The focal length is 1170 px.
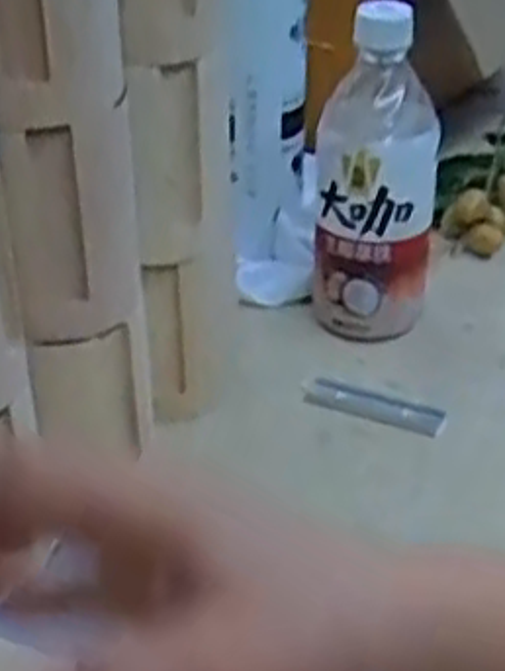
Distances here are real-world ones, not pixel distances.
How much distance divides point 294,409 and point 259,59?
0.695ft

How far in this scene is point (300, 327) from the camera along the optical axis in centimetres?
71.2

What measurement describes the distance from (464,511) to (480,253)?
0.773 ft

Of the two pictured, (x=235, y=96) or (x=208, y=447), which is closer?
(x=208, y=447)

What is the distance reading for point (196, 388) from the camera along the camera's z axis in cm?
62.6

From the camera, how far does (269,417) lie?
0.636 metres

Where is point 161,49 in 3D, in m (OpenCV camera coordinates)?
(-0.040, -0.125, 0.540)

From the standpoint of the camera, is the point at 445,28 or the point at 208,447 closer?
the point at 208,447

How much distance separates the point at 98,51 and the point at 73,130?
32 millimetres

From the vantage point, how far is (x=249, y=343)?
674 millimetres

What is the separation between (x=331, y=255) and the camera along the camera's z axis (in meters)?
0.685

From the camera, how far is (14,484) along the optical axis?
1.612 ft

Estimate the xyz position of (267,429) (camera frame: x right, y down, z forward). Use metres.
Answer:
(0.008, 0.051, 0.631)

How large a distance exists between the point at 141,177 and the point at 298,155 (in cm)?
22.7

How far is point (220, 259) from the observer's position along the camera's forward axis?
2.061 feet

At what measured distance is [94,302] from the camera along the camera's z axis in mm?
528

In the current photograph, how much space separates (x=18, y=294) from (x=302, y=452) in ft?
0.656

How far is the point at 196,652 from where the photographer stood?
0.867 feet

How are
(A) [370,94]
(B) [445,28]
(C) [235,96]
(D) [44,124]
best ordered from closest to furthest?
(D) [44,124], (A) [370,94], (C) [235,96], (B) [445,28]

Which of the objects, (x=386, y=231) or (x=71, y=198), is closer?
(x=71, y=198)

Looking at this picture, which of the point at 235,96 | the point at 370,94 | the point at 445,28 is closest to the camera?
the point at 370,94

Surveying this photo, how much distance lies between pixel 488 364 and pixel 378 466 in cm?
10.6

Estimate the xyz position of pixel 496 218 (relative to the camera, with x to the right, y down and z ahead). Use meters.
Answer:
(0.163, -0.078, 0.795)
